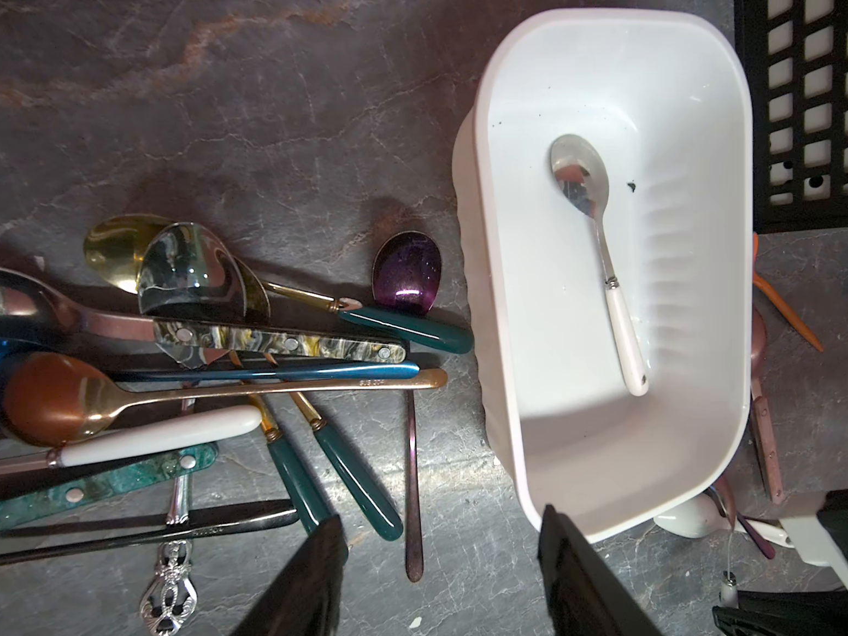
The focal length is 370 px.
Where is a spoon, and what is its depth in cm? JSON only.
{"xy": [577, 165], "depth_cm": 23.3}
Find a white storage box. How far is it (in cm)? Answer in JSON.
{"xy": [628, 78], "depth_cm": 21.8}
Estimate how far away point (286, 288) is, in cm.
18.4
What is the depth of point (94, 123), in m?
0.163
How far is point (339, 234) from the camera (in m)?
0.201
